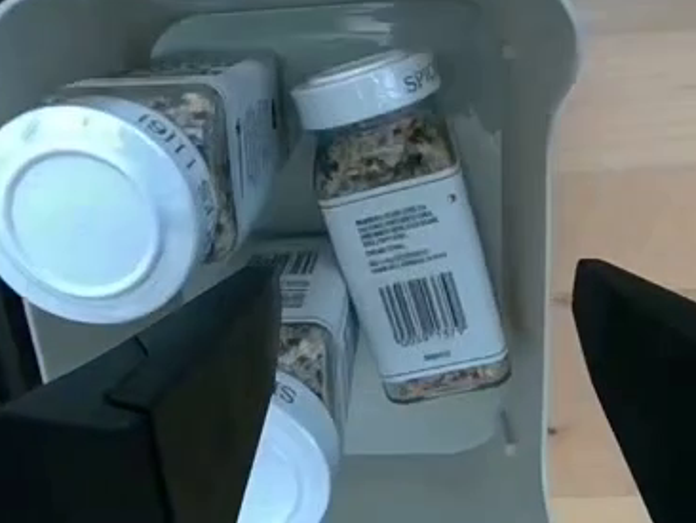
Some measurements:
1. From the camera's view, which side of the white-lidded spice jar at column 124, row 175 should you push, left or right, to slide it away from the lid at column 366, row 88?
Right
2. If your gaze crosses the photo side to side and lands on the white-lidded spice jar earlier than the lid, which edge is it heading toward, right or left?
Right
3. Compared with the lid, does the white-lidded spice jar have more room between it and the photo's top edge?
Yes
